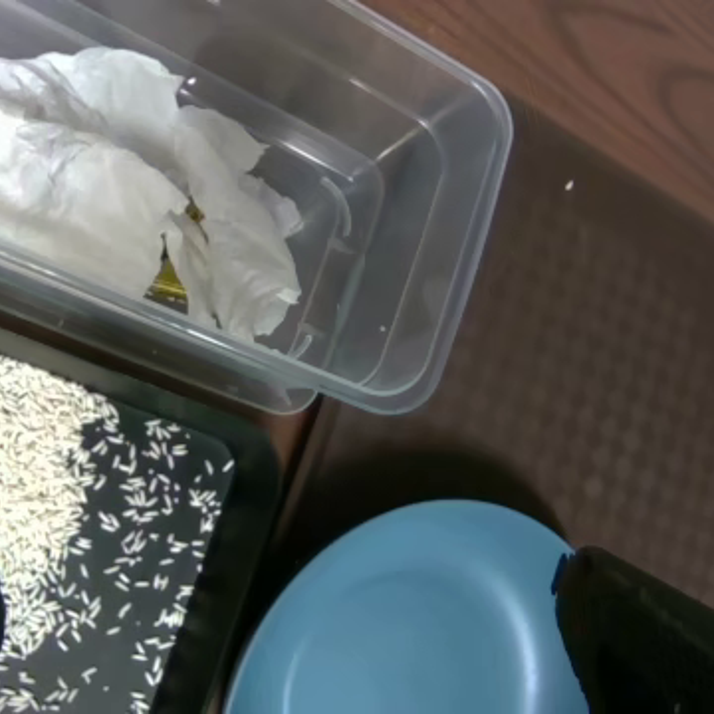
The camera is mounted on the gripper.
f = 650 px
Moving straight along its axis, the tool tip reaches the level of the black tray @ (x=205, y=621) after 13.7 cm.
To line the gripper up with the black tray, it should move 3.1 cm to the left and 16.2 cm down.
